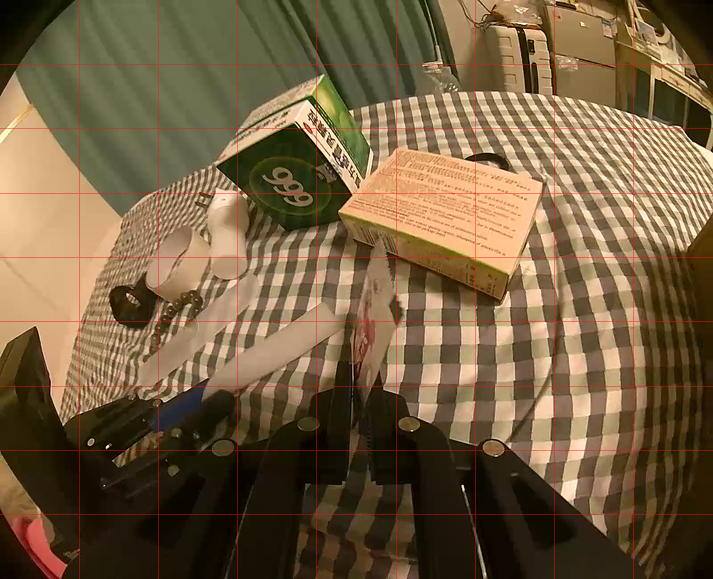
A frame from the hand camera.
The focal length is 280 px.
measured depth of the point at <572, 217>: 0.128 meters.
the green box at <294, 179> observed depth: 0.165 meters.
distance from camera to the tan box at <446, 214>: 0.130 meters.
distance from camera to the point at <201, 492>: 0.044 meters.
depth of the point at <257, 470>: 0.062 meters.
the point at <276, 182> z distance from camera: 0.169 meters.
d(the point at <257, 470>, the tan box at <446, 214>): 0.134 meters.
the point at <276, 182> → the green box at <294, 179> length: 0.015 meters.
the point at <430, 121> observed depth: 0.222 meters.
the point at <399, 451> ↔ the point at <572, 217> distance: 0.166 meters.
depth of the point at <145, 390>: 0.189 meters.
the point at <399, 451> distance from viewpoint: 0.069 meters.
